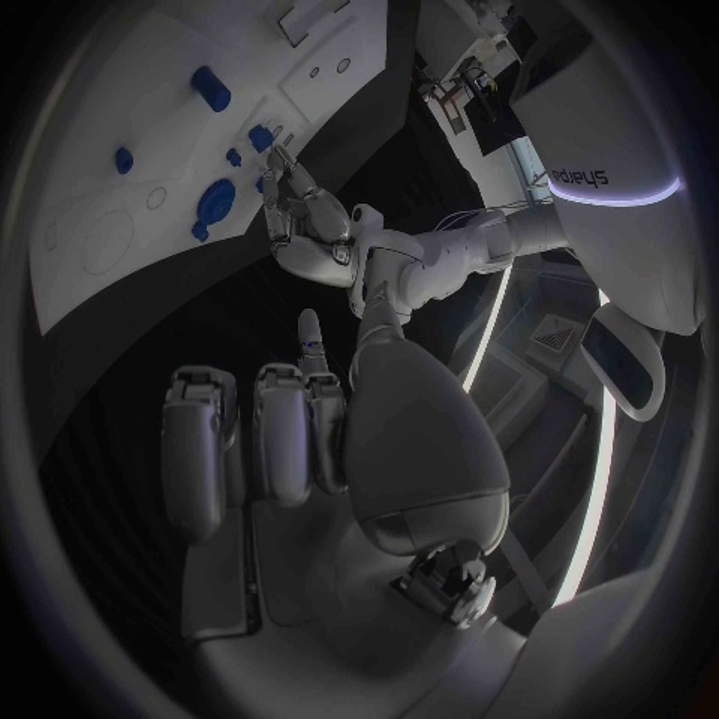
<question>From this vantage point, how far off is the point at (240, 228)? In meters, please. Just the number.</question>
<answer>0.33</answer>
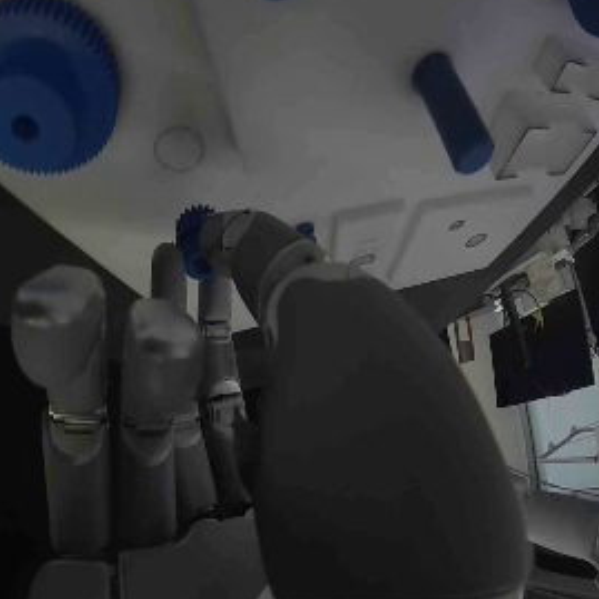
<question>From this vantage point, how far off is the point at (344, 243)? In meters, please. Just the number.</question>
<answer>0.22</answer>
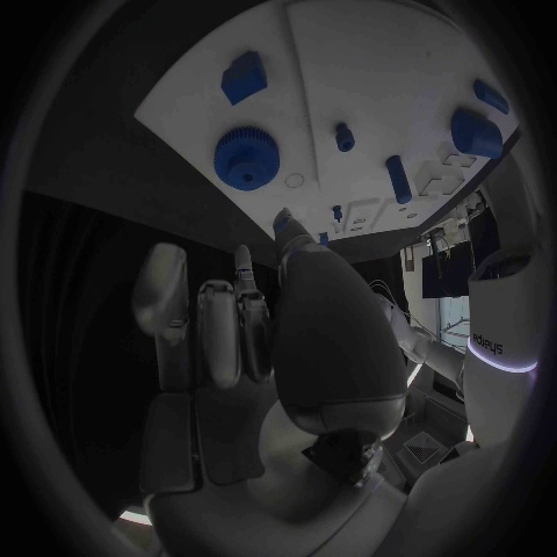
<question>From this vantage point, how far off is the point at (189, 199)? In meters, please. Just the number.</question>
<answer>0.18</answer>
